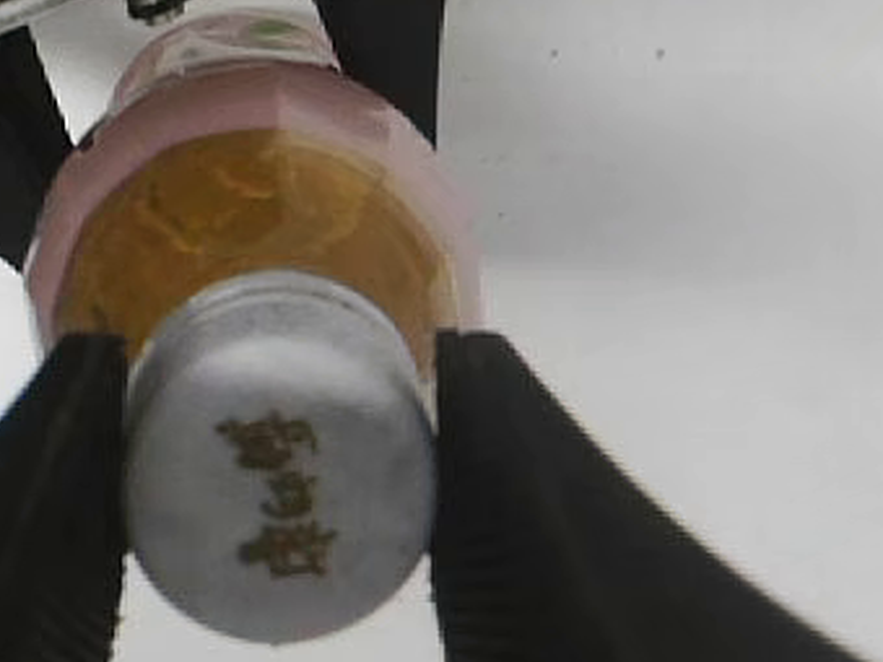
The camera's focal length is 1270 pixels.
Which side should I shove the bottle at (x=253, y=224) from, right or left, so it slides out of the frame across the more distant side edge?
Left
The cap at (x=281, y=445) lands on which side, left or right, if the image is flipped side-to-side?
Right
